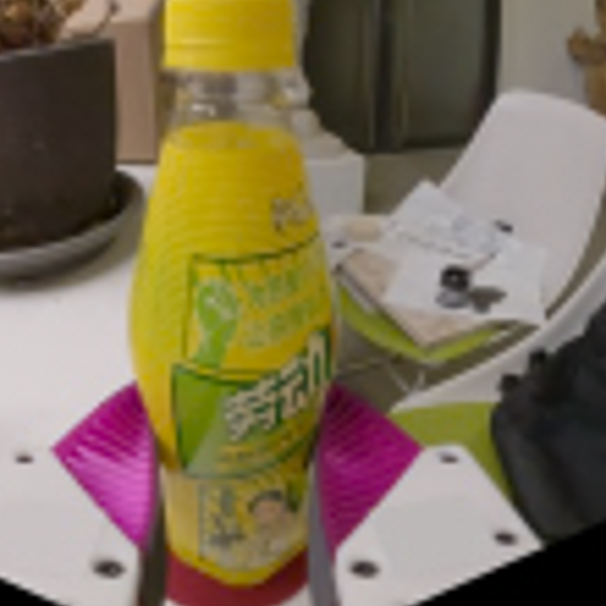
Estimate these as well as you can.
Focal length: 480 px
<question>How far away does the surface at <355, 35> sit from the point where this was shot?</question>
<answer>108.7 inches</answer>
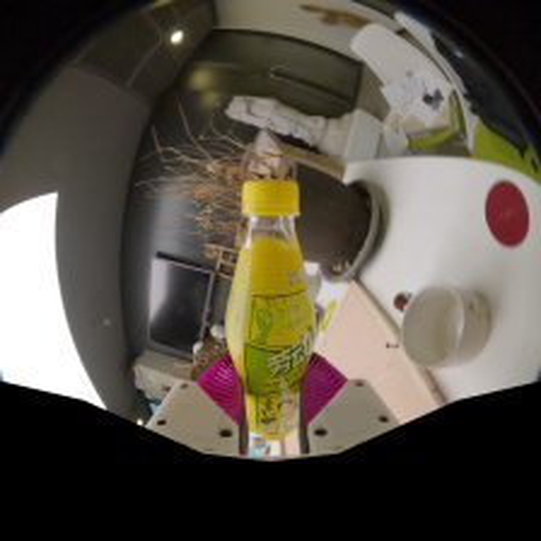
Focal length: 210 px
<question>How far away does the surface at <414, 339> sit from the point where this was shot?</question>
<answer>7.2 inches</answer>
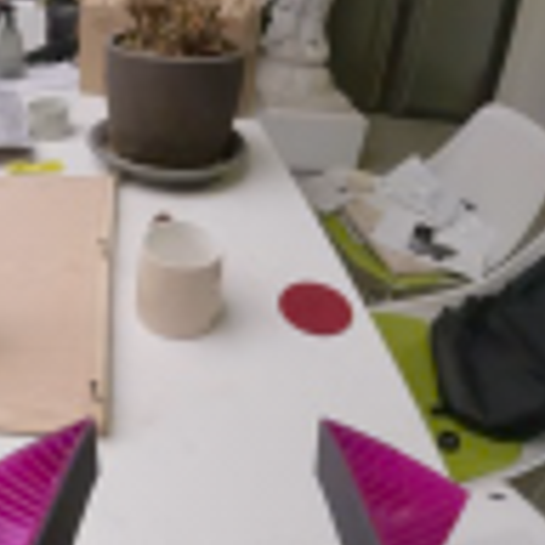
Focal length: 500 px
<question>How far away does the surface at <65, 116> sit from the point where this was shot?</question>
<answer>32.7 inches</answer>
